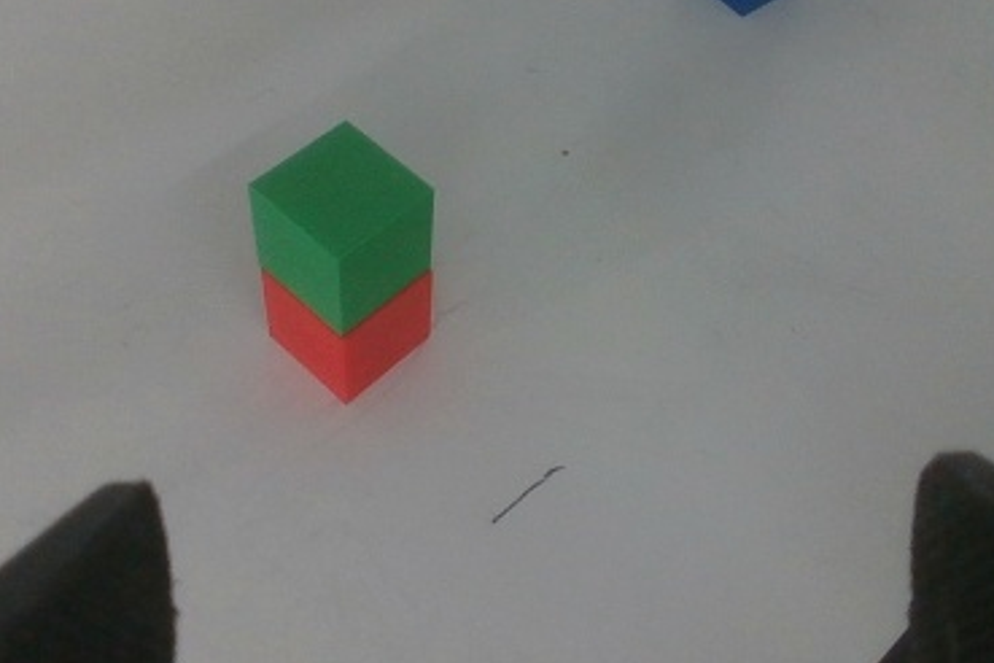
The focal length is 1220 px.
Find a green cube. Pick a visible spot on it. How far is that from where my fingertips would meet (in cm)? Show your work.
Where the fingertips would meet: at (563, 544), depth ≈ 11.9 cm
Green cube: at (340, 206), depth ≈ 45.6 cm
Forward = object depth - fingertip depth = 45.6 - 11.9 = 33.7 cm
Right of the fingertips ≈ -7.3 cm
Down from the fingertips ≈ -4.6 cm
Distance = √(forward² + right² + down²) = √(33.7² + (-7.3)² + (-4.6)²) = 34.8 cm
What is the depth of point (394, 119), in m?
0.63
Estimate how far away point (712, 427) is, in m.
0.53
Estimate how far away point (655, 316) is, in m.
0.56
